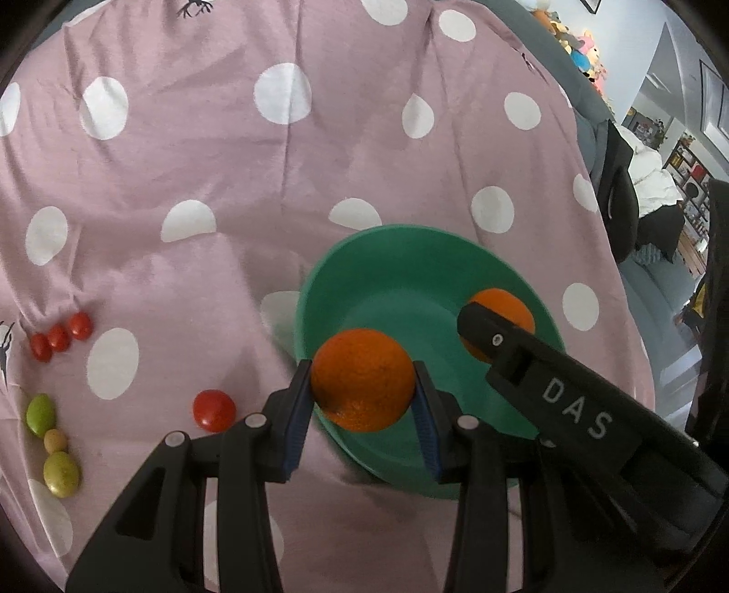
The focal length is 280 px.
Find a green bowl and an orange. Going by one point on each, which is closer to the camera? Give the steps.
Green bowl: pixel (403, 281), depth ≈ 25.8 cm
Orange: pixel (363, 373), depth ≈ 9.3 cm
Depths: 9.3 < 25.8
Answer: orange
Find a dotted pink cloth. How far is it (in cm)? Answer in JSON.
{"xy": [183, 165], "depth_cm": 22.2}
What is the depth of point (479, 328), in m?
0.116
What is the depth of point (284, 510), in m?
0.134
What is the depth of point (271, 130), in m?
0.247
